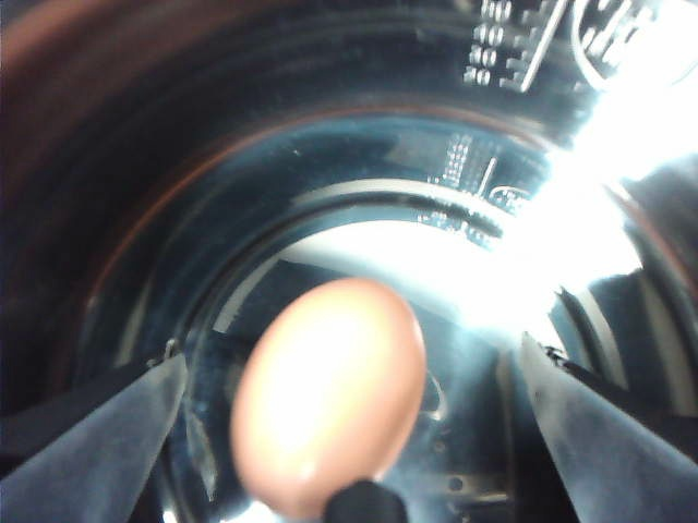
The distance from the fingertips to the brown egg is 34 millimetres.
